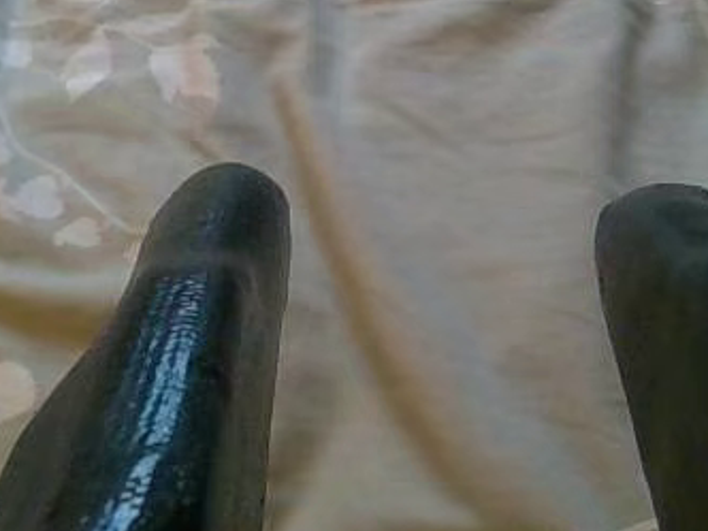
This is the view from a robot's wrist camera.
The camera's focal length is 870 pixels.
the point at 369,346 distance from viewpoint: 27.6 cm
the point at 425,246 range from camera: 29.2 cm
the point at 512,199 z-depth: 30.1 cm
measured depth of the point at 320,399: 27.0 cm
